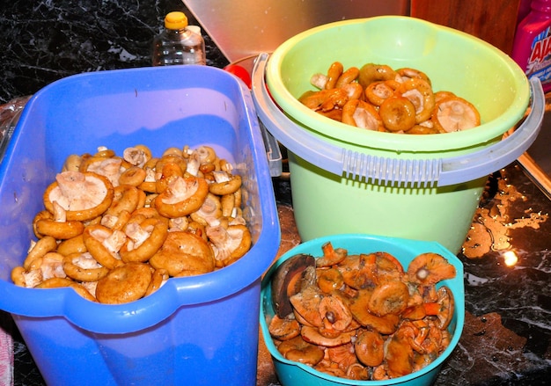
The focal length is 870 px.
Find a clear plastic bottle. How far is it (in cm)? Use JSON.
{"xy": [178, 43], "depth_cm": 121.0}
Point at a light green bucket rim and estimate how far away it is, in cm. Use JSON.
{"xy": [400, 140], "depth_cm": 86.7}
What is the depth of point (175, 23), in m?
1.13
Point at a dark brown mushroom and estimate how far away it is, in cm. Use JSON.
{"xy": [289, 281], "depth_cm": 92.2}
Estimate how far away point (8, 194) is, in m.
0.87
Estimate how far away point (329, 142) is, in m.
0.90
